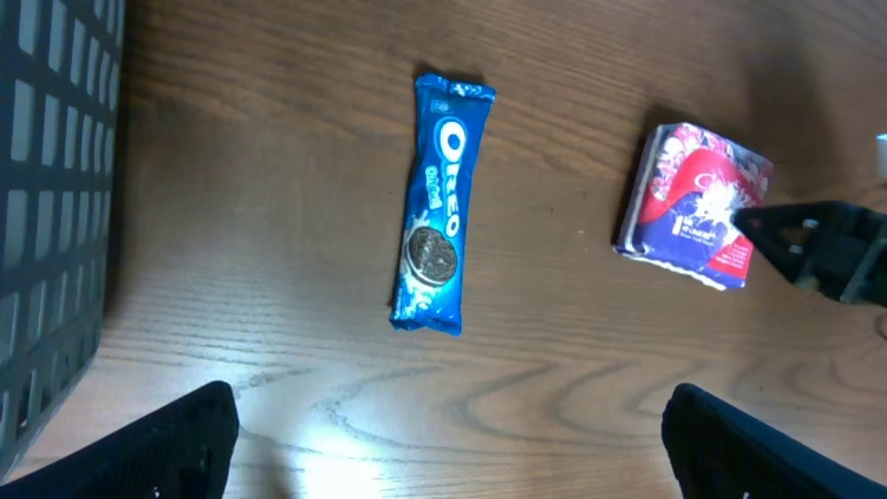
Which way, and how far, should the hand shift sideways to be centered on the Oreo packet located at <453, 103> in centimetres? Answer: Right by 0.5 cm
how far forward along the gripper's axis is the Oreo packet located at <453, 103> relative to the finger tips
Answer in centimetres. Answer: 28.6 cm
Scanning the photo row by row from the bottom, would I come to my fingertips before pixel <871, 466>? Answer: No
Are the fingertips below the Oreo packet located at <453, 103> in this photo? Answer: Yes
